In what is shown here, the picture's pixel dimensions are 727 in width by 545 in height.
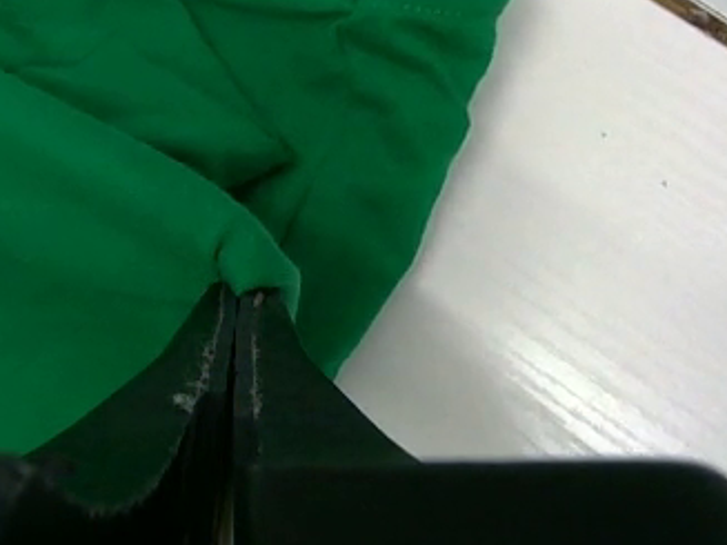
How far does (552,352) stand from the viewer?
0.220 meters

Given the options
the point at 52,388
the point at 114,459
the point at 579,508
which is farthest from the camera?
the point at 52,388

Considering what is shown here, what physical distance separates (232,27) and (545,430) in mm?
126

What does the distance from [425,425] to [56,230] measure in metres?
0.100

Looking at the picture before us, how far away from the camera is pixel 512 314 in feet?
0.725

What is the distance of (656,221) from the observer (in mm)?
220

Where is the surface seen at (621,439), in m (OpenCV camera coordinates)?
(0.060, 0.039, 0.218)

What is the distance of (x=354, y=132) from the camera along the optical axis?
0.214 m

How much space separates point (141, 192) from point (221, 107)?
56 millimetres

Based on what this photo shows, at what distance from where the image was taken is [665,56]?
0.223 meters

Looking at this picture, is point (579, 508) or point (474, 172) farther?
point (474, 172)

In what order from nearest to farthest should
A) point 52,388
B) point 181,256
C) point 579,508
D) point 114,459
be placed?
point 579,508 → point 114,459 → point 181,256 → point 52,388

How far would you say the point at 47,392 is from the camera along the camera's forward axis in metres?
0.210

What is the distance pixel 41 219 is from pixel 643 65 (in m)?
0.150

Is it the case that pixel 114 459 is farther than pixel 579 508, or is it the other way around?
pixel 114 459

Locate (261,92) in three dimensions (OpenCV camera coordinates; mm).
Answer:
(-26, -45, 217)

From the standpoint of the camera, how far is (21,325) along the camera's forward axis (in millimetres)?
207

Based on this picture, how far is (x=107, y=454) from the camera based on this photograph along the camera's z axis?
0.256 feet

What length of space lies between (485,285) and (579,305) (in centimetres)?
2.3

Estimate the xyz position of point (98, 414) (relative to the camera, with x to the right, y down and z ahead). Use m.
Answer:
(-0.027, 0.015, 0.090)

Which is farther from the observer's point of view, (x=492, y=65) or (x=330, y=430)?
(x=492, y=65)

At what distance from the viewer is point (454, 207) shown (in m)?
0.223

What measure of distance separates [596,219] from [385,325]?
5.8 cm
